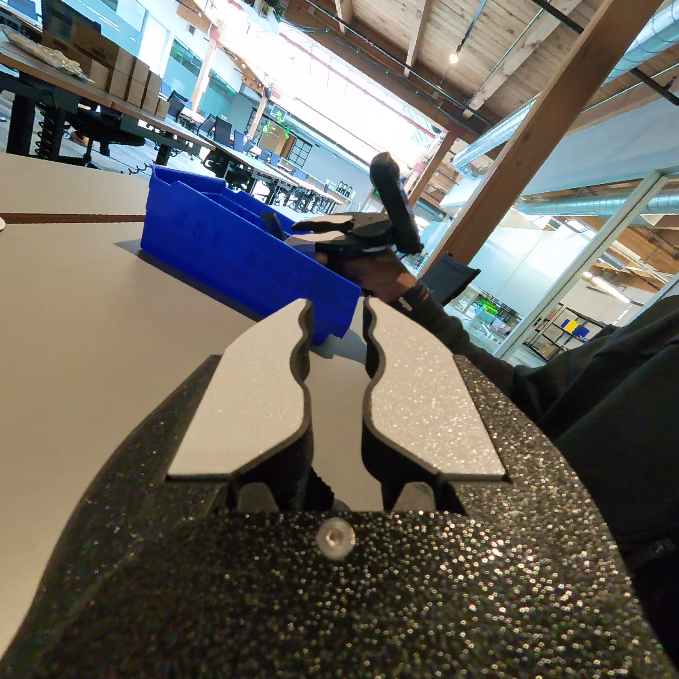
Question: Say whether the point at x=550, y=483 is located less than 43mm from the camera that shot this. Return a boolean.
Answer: False

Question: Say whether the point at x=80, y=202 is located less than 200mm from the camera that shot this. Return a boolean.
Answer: False

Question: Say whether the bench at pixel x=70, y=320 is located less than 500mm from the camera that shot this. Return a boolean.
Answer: True

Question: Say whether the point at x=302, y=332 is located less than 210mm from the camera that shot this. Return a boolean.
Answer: True

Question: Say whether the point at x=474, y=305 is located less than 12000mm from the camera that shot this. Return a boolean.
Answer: True

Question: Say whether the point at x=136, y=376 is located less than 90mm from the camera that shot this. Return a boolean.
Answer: False

